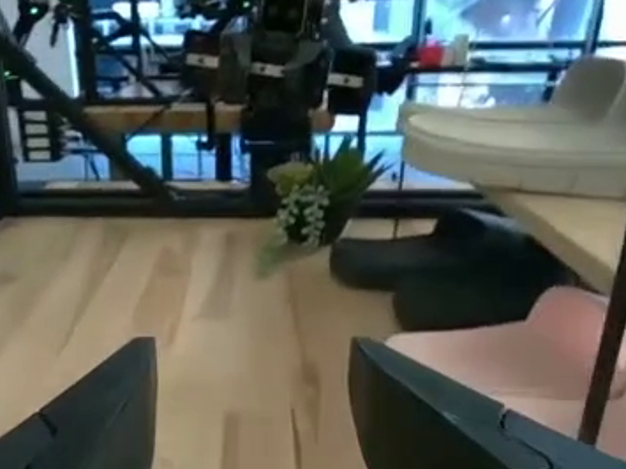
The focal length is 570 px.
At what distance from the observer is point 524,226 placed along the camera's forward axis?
1.077ft

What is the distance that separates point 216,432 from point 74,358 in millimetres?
141

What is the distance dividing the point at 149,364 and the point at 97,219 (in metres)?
0.67

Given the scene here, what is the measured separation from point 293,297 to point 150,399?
0.45 metres

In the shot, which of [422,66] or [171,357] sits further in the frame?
[422,66]

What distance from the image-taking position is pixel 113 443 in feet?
0.22

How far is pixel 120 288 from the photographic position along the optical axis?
1.732ft

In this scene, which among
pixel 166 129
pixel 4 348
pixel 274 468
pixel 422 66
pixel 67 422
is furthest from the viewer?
pixel 422 66

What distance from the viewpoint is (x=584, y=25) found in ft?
13.49

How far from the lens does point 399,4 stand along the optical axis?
13.537 feet

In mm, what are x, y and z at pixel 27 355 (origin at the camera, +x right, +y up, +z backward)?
(-221, -93, -409)

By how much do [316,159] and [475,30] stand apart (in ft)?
12.63

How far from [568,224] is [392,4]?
415.2 centimetres

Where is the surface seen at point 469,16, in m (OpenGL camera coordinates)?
(1.015, 1.445, -4.117)

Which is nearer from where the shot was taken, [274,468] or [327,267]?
[274,468]

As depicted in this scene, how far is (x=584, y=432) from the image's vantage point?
0.26 metres

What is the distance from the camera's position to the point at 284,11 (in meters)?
0.56

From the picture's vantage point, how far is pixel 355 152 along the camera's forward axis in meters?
0.65

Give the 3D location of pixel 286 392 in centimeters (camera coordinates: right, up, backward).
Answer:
(-1.9, -11.0, -39.5)

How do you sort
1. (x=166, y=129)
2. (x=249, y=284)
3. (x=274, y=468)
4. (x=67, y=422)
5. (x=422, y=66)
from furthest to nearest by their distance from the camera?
1. (x=422, y=66)
2. (x=166, y=129)
3. (x=249, y=284)
4. (x=274, y=468)
5. (x=67, y=422)

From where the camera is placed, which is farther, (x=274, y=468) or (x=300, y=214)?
(x=300, y=214)

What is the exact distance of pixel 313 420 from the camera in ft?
1.21

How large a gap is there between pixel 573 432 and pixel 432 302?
6.50 inches
